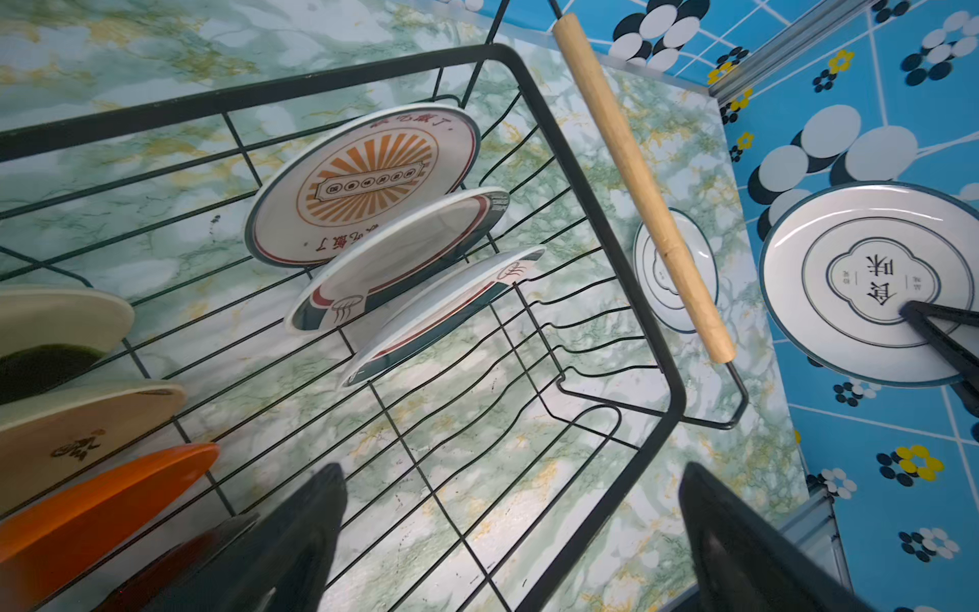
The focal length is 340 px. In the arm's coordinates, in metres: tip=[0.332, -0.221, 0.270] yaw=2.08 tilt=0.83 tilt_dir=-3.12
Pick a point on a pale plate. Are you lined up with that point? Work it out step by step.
Pale plate: pixel (467, 287)
Going straight down, the gripper lands at: (381, 407)
Error right in the image ≈ 0.018 m
Error up in the image ≈ 0.071 m
Image right, in the arm's axes = (cos(yaw), sin(yaw)) = (cos(2.08), sin(2.08)) = (-0.487, 0.873)
Image up, in the arm's axes = (-sin(yaw), cos(yaw)) = (-0.873, -0.487)
Move = error right · image right + error up · image up = 0.018 · (-0.487, 0.873) + 0.071 · (-0.873, -0.487) = (-0.071, -0.019) m
Goal = tip + move = (0.332, -0.221) + (-0.071, -0.019) = (0.261, -0.240) m
Distance to move = √((-0.071)² + (-0.019)²) = 0.073 m
Lined up (within 0.02 m)? 0.073 ≥ 0.02, so no
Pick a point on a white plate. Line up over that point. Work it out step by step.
White plate: pixel (872, 247)
Going straight down, the gripper lands at: (381, 407)
Error right in the image ≈ 0.395 m
Error up in the image ≈ 0.133 m
Image right, in the arm's axes = (cos(yaw), sin(yaw)) = (cos(2.08), sin(2.08)) = (-0.487, 0.873)
Image up, in the arm's axes = (-sin(yaw), cos(yaw)) = (-0.873, -0.487)
Move = error right · image right + error up · image up = 0.395 · (-0.487, 0.873) + 0.133 · (-0.873, -0.487) = (-0.308, 0.280) m
Goal = tip + move = (0.332, -0.221) + (-0.308, 0.280) = (0.024, 0.059) m
Distance to move = √((-0.308)² + 0.280²) = 0.416 m
Lined up already (within 0.02 m)? 0.416 ≥ 0.02, so no
